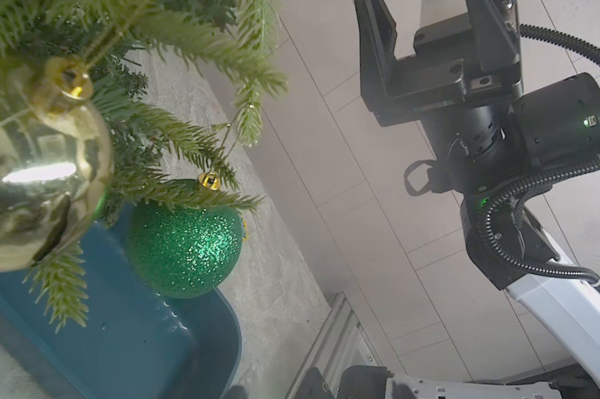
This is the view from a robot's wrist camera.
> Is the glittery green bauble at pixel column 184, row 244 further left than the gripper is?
yes
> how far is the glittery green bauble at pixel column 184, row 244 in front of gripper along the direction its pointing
8.4 centimetres
